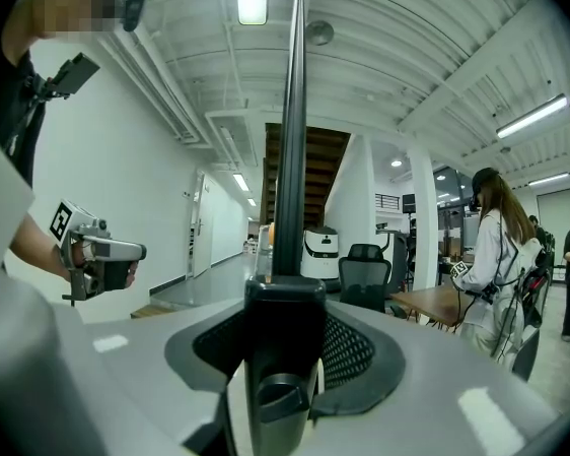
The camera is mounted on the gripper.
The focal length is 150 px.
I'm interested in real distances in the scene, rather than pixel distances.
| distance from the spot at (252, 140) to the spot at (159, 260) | 224 centimetres |
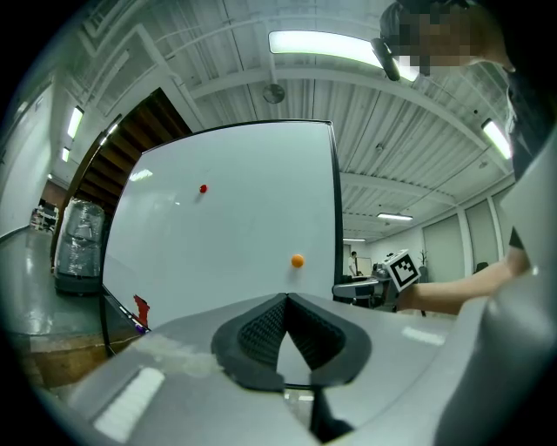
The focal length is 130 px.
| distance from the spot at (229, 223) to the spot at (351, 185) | 250 centimetres |
